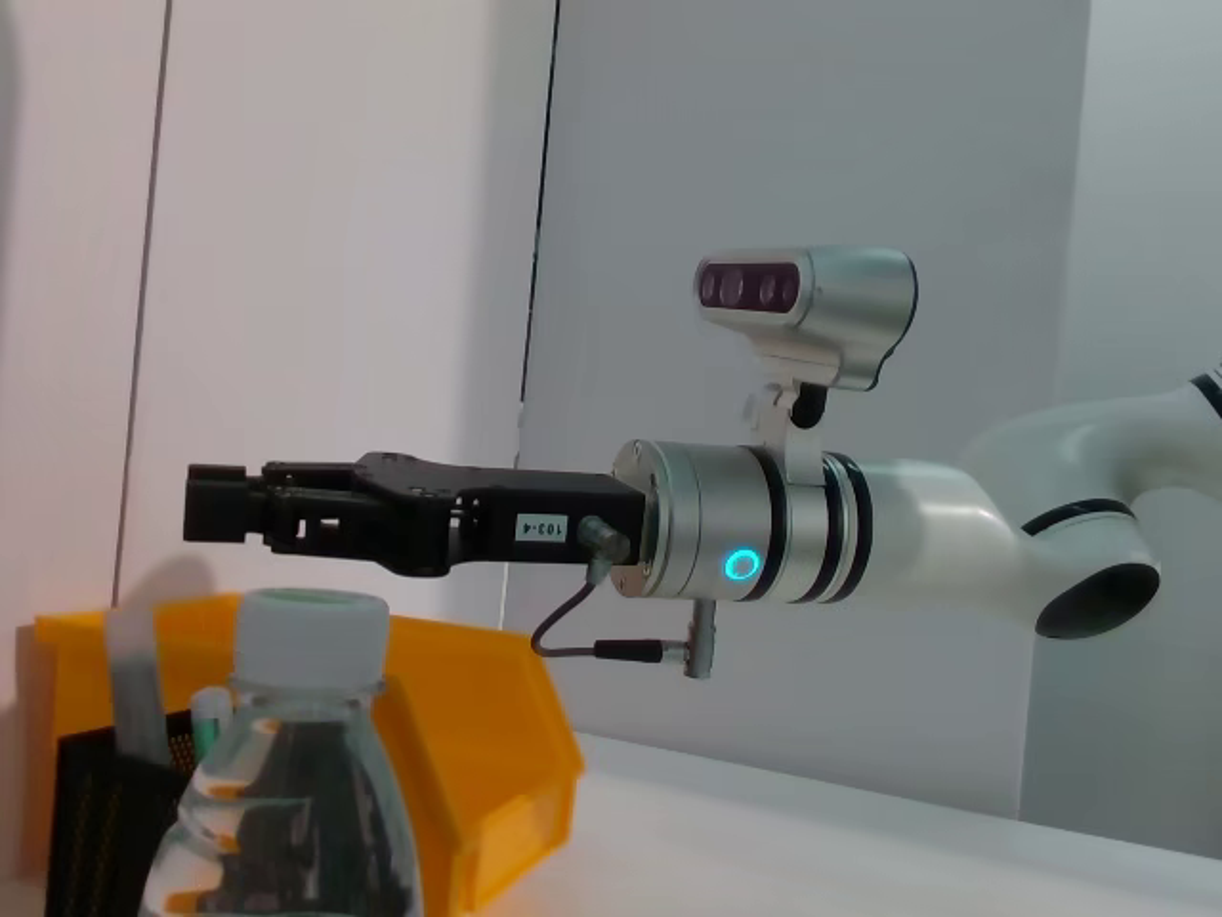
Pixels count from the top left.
Actual length of the bottle cap at (302, 639), please. Measure in inches.

1.1in.

Nearer to camera: the bottle cap at (302, 639), or the pen holder at (117, 801)?

The bottle cap.

